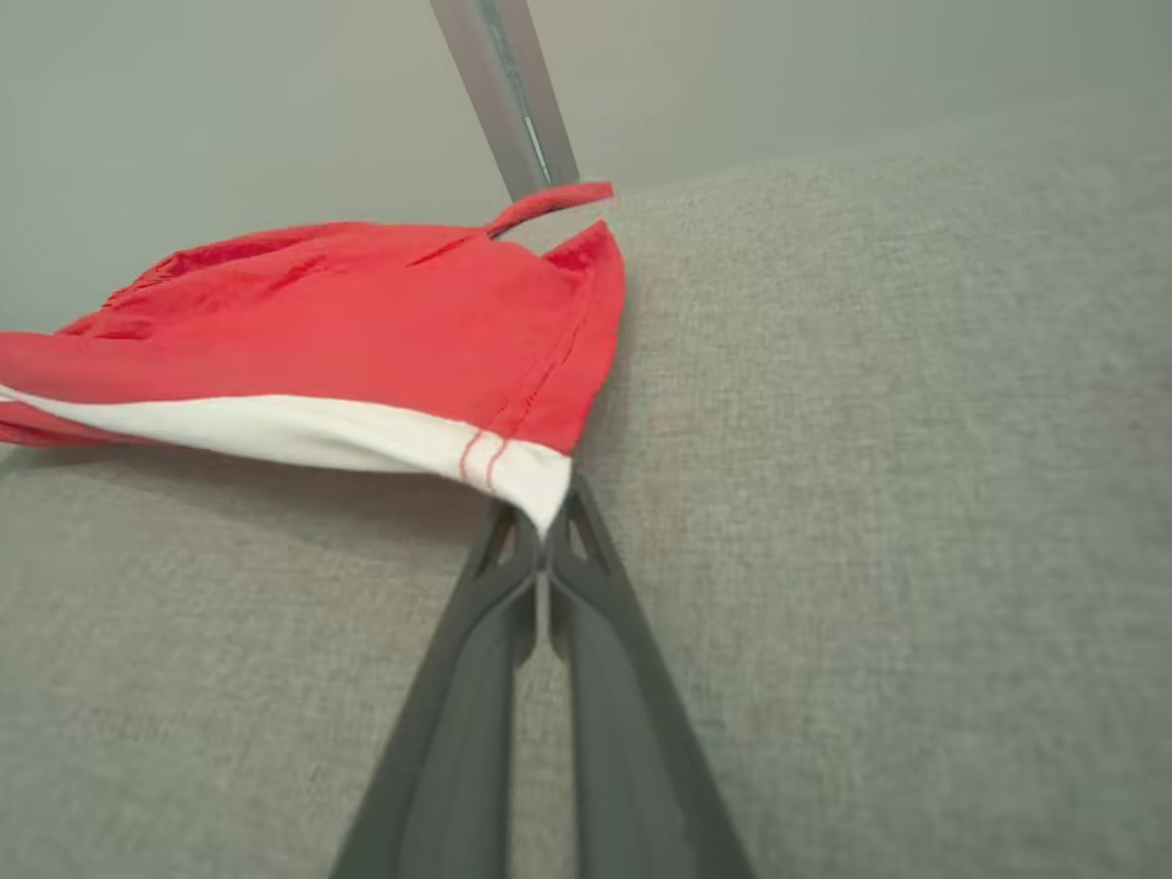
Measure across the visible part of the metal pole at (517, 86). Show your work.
Physical size ≈ 6.6 cm
Edges: (470, 101), (549, 76)
Size in the image = √((549 - 470)² + (101 - 76)²) = 83 px
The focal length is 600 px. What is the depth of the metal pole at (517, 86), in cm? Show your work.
Depth = focal length × physical size / size in the image = 600 × 6.6 / 83 = 47.7 cm
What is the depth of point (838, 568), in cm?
10.8
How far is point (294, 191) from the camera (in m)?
0.563
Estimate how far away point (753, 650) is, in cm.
10.4
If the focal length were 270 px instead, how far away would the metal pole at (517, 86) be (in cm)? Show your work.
Depth = focal length × physical size / size in the image = 270 × 6.6 / 83 = 21.5 cm
